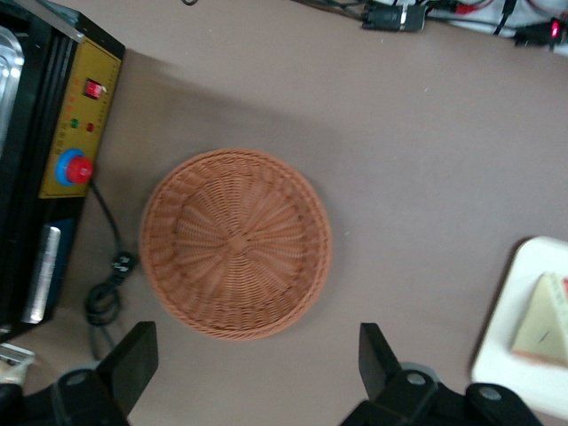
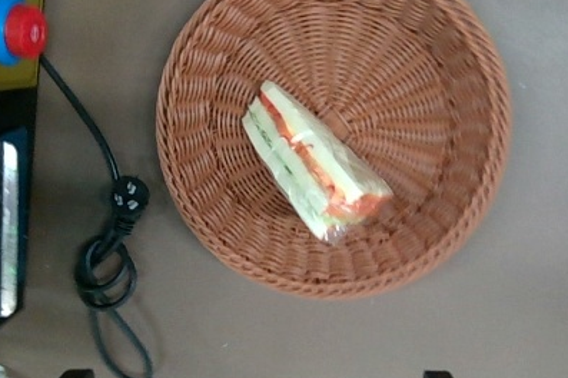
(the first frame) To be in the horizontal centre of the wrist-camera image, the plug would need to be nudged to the left.
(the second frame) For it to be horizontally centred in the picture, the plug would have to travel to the right.
